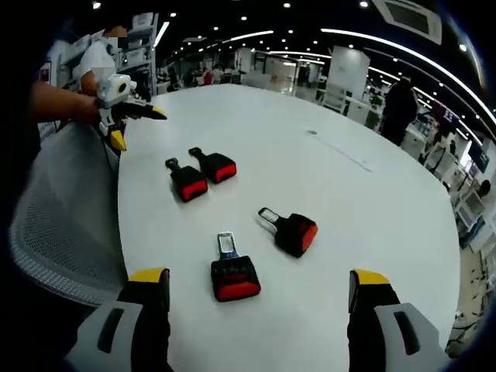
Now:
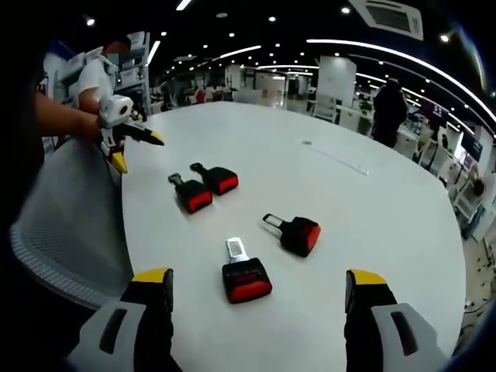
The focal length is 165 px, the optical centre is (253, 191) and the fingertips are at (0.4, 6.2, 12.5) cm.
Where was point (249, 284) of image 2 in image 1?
[238, 283]
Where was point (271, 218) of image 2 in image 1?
[267, 212]
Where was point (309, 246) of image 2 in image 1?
[304, 246]
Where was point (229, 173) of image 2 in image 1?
[228, 160]
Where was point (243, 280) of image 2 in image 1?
[232, 278]
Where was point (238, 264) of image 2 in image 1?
[227, 261]
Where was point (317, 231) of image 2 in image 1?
[314, 230]
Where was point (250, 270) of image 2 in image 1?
[240, 269]
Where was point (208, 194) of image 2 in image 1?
[203, 183]
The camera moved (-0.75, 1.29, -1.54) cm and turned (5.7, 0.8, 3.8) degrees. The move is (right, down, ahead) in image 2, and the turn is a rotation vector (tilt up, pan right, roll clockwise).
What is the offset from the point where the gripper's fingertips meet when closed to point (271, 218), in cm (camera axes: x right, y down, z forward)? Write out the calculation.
Match in image 1: (267, 212)
Lens distortion: small
Corrected for the turn = (267, 212) rotated by (-5.7, -0.8, -3.8) degrees = (267, 228)
Disparity in y = 228 − 218 = 10 px
Pixels from centre = 228 − 191 = 37 px
Depth = (focal length × move down − pixels from centre × move ahead) ÷ disparity = (165 × 1.29 − 37 × (-1.54)) ÷ 10 = (212.85 − (-56.98)) ÷ 10 = 269.83 ÷ 10 = 27.0 cm
Right of the camera = (x − centre x) × depth ÷ focal length = (271 − 253) × 27.0 ÷ 165 = 2.9 cm
Down from the camera = (y − centre y) × depth ÷ focal length = (218 − 191) × 27.0 ÷ 165 = 4.4 cm
From the fingertips = (right, down, depth) − fingertips = (2.9, 4.4, 27.0) − (0.4, 6.2, 12.5) = (2.5, -1.8, 14.5) cm
Between the fingers? no
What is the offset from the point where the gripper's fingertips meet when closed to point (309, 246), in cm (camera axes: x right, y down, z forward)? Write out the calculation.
Match in image 1: (304, 246)
Lens distortion: small
Corrected for the turn = (304, 246) rotated by (-5.7, -0.8, -3.8) degrees = (308, 261)
Disparity in y = 261 − 246 = 15 px
Pixels from centre = 261 − 191 = 70 px
Depth = (focal length × move down − pixels from centre × move ahead) ÷ disparity = (165 × 1.29 − 70 × (-1.54)) ÷ 15 = (212.85 − (-107.8)) ÷ 15 = 320.65 ÷ 15 = 21.4 cm
Right of the camera ≈ 7.9 cm
Down from the camera ≈ 7.7 cm
From the fingertips = (right, down, depth) − fingertips = (7.9, 7.7, 21.4) − (0.4, 6.2, 12.5) = (7.5, 1.5, 8.9) cm
Between the fingers? no
